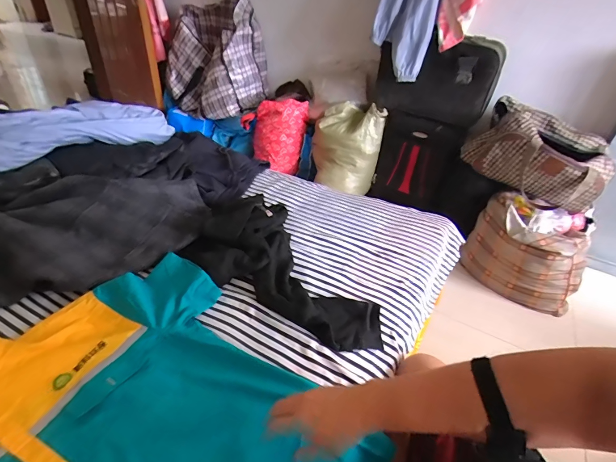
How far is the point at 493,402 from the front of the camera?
0.377 metres

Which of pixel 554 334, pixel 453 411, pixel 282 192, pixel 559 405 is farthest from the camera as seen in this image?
pixel 554 334

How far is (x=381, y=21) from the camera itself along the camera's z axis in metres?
1.354

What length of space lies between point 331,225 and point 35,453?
0.726 meters

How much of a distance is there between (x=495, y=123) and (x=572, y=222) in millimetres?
491

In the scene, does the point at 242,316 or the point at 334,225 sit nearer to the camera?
the point at 242,316

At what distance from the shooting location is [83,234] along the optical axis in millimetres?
787

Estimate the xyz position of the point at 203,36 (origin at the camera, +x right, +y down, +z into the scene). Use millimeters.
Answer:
(-631, -1177, 2051)

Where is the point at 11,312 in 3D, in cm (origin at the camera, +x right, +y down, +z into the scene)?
(-57.9, 15.8, 66.2)

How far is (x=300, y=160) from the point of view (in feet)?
6.300

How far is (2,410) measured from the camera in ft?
1.711

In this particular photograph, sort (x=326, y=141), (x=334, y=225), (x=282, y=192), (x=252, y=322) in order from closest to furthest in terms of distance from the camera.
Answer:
1. (x=252, y=322)
2. (x=334, y=225)
3. (x=282, y=192)
4. (x=326, y=141)

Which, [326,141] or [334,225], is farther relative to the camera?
[326,141]

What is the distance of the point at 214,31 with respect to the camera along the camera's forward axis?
199.1cm

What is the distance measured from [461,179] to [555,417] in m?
1.279

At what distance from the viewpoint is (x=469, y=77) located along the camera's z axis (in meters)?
1.333

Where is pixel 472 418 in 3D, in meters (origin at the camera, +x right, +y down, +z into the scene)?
(0.176, 0.201, 0.362)

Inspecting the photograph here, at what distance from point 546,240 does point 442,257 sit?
0.607 meters

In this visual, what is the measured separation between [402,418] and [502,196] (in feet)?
4.263

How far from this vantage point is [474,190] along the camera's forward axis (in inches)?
57.89

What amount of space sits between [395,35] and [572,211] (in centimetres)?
99.2

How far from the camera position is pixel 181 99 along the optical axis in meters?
2.006
